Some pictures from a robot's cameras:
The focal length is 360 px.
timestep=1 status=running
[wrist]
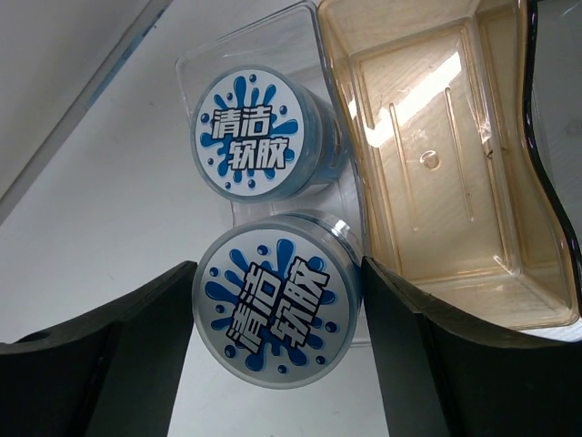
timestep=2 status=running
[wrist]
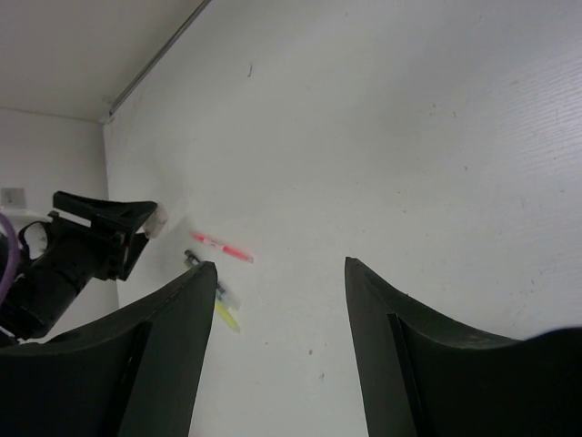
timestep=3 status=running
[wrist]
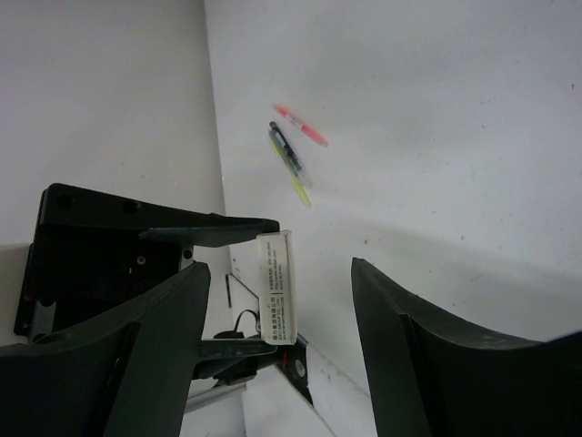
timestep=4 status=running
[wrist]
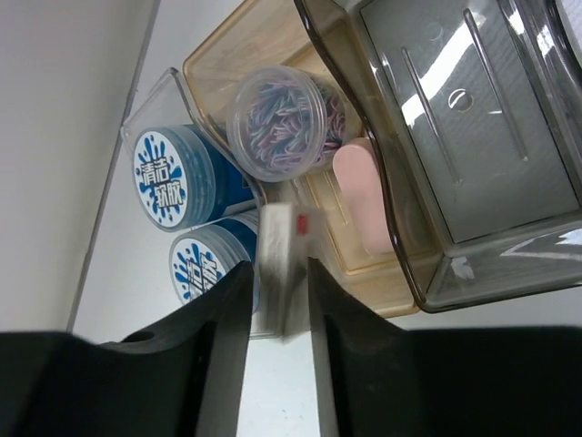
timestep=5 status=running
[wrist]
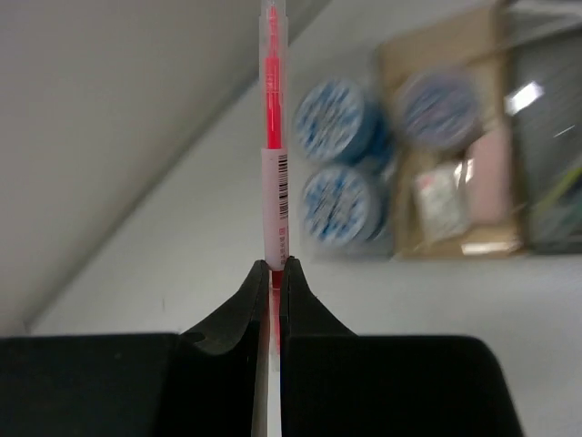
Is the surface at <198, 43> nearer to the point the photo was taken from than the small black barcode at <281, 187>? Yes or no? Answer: No.
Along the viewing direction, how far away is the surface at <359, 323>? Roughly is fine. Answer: About 13 in.
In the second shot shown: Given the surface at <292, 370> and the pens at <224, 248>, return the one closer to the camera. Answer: The surface at <292, 370>.
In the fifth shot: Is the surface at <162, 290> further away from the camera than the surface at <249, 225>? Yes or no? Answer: Yes.
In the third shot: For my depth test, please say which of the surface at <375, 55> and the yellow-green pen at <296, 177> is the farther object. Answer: The yellow-green pen at <296, 177>.
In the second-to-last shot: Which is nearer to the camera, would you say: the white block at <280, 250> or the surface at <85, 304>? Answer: The white block at <280, 250>.
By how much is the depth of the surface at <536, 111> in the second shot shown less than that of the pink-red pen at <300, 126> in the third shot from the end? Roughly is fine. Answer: 10 in.
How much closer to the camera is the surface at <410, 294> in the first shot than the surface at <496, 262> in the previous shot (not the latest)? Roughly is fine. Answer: 3 in.
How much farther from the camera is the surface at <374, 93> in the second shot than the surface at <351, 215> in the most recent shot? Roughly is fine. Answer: 3 in.
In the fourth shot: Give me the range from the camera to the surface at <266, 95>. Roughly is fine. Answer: About 7 in.
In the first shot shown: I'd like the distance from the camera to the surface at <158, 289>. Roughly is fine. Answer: About 4 in.
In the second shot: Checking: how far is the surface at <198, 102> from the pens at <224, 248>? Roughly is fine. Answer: About 9 in.
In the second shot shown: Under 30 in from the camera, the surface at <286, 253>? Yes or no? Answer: Yes.
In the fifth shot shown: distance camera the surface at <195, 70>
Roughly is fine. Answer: About 15 in.
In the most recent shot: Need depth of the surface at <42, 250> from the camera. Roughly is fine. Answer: About 23 in.
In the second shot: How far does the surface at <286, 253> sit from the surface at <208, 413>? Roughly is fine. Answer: About 11 in.
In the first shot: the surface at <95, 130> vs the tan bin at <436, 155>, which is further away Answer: The surface at <95, 130>.
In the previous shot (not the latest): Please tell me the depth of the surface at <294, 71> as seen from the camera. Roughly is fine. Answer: About 7 in.
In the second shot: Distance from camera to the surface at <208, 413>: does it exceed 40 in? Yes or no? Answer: No.
